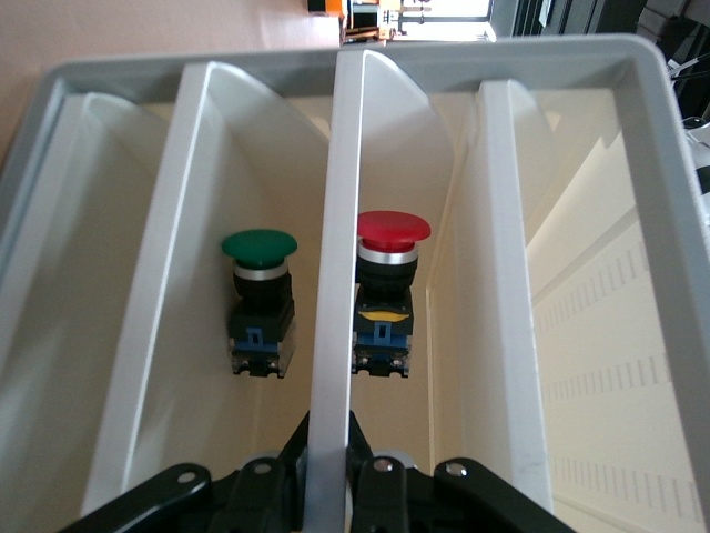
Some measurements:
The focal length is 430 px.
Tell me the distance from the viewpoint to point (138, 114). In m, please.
0.214
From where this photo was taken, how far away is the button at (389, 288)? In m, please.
0.212
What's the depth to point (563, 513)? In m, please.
0.264
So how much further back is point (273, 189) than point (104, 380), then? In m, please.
0.054
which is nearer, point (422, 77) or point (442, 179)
point (422, 77)
